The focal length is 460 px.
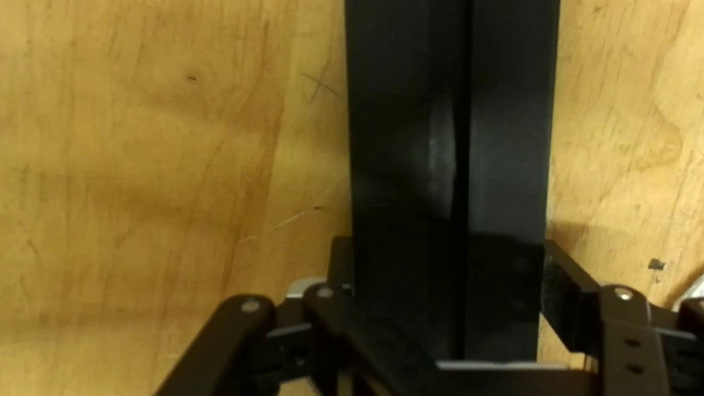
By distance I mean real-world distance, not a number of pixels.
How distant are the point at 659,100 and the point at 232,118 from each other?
15.5cm

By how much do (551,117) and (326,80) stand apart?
0.075 meters

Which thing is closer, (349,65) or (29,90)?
(349,65)

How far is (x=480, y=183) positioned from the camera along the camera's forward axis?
14.2cm

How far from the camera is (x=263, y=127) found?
0.164 metres

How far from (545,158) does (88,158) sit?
0.155 m

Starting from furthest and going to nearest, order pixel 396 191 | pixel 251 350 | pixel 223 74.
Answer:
pixel 223 74
pixel 396 191
pixel 251 350

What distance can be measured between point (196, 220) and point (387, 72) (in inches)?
3.47

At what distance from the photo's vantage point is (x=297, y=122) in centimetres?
16.4

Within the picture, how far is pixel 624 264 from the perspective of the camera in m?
0.176

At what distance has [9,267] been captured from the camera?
170 mm

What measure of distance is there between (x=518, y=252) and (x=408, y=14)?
0.081 metres

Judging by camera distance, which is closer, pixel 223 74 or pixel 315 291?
pixel 315 291

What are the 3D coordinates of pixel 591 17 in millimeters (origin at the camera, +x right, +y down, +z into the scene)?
(85, -64, 161)

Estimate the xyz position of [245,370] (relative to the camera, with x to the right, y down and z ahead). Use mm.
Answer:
(-22, 36, 96)

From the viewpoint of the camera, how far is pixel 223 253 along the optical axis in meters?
0.171

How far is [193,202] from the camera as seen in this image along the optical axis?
0.551 feet

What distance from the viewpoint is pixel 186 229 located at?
0.556 feet

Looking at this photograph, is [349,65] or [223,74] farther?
[223,74]

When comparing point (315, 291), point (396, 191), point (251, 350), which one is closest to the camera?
point (251, 350)

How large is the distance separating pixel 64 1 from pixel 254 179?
86 millimetres

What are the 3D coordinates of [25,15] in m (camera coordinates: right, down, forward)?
(-0.110, -0.062, 0.156)

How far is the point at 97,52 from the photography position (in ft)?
0.521
